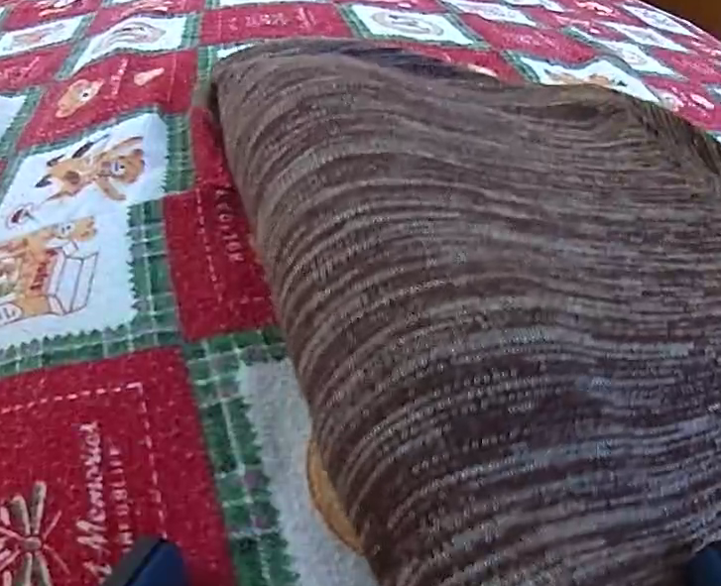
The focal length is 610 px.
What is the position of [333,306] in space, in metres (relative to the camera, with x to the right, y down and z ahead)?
(-0.005, 0.002, 0.110)

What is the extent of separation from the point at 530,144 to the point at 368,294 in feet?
0.339

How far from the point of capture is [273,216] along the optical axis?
0.449 ft

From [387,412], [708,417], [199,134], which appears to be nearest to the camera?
[387,412]

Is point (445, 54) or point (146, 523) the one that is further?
point (445, 54)

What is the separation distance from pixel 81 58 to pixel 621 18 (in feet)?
1.832

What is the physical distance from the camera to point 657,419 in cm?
10.8

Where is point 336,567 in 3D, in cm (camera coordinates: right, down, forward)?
(-0.6, 5.4, 11.2)

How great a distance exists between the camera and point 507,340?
0.335 feet

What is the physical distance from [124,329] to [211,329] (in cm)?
2.6

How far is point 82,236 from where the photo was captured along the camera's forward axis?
19.2 centimetres

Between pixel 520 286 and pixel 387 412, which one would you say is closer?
pixel 387 412

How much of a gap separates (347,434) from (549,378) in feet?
0.118

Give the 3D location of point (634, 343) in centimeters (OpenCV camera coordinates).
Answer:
(5.9, 1.0, 12.1)

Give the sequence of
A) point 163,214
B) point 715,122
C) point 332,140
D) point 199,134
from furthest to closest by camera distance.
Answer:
1. point 715,122
2. point 199,134
3. point 163,214
4. point 332,140

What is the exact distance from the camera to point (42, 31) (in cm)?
41.6

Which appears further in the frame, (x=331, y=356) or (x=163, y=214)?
(x=163, y=214)

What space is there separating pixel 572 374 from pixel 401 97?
106 mm

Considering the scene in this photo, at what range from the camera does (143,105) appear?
27.4 centimetres

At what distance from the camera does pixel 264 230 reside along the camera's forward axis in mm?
138

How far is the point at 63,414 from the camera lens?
0.450 feet

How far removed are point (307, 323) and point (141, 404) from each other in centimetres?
5.8

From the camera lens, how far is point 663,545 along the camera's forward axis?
89mm
